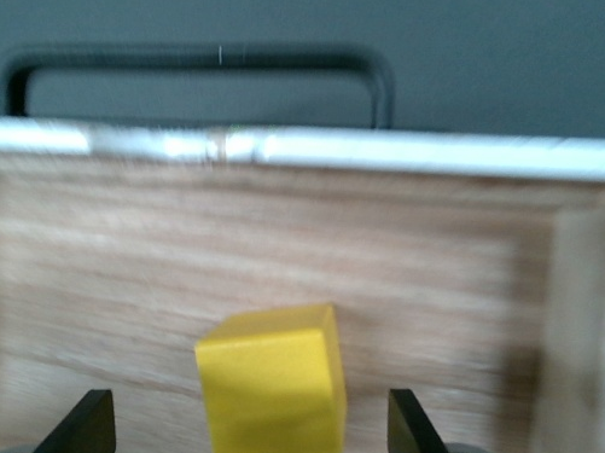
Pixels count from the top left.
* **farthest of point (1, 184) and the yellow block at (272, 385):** point (1, 184)
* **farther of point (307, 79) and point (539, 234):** point (307, 79)
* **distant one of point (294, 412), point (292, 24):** point (292, 24)
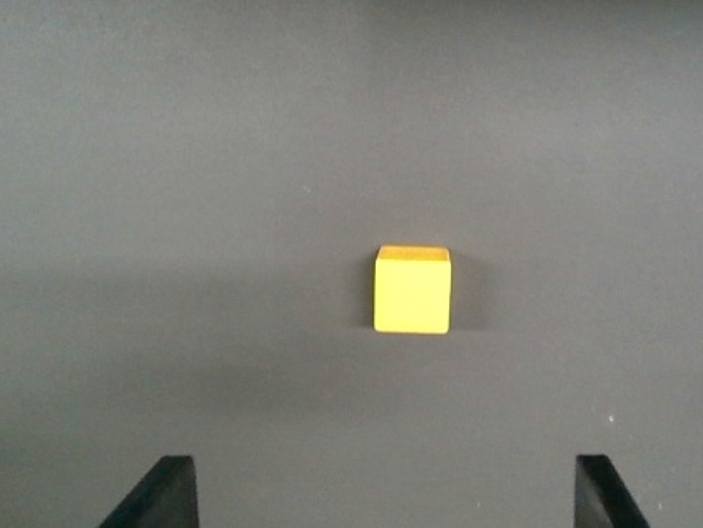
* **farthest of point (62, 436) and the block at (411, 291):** point (62, 436)
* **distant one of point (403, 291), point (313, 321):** point (313, 321)
